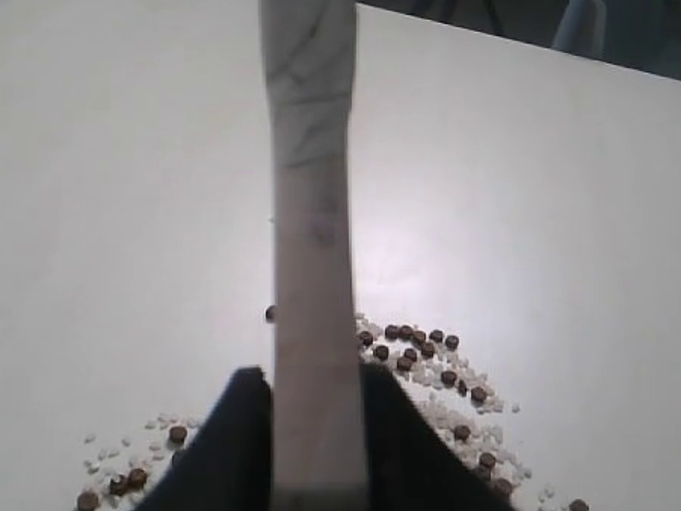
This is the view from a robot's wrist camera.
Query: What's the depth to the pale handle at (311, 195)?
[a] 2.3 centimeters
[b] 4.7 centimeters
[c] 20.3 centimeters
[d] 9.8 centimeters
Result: d
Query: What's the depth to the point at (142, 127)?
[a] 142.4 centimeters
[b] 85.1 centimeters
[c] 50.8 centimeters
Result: c
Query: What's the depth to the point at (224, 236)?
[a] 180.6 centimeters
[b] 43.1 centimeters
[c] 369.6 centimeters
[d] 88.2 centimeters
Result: b
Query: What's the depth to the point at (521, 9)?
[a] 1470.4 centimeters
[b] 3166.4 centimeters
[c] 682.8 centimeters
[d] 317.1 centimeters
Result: d
